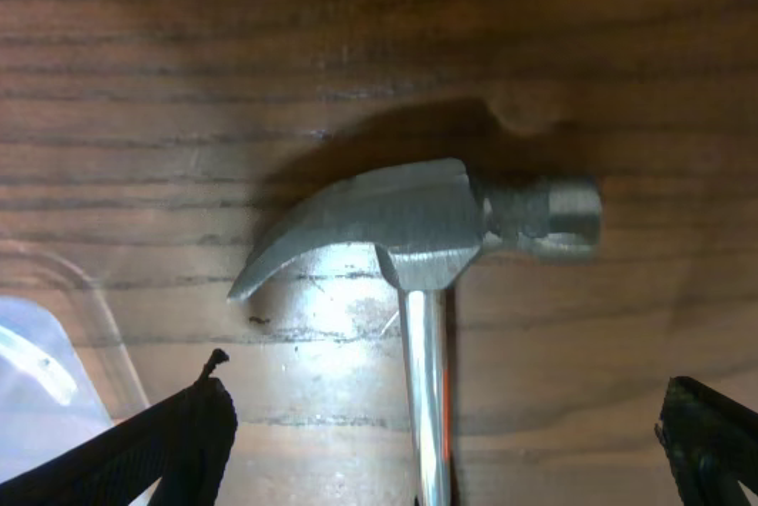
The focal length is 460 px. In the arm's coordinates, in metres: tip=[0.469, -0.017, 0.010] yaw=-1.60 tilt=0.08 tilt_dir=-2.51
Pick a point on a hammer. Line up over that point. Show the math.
Hammer: pixel (436, 218)
Spot straight below the gripper: (439, 372)
Offset right in the picture ~ 0.000 m
Offset up in the picture ~ 0.043 m
Picture right, in the arm's axes = (cos(yaw), sin(yaw)) = (cos(-1.60), sin(-1.60)) = (-0.029, -1.000)
Picture up, in the arm's axes = (-sin(yaw), cos(yaw)) = (1.000, -0.029)
Move = offset right * picture right + offset up * picture up = 0.000 * (-0.029, -1.000) + 0.043 * (1.000, -0.029) = (0.043, -0.001) m
Goal = tip + move = (0.469, -0.017) + (0.043, -0.001) = (0.512, -0.018) m
Distance to move = sqrt(0.043**2 + (-0.001)**2) = 0.043 m
Lined up before moving (within 0.02 m)? 0.043 >= 0.02, so no
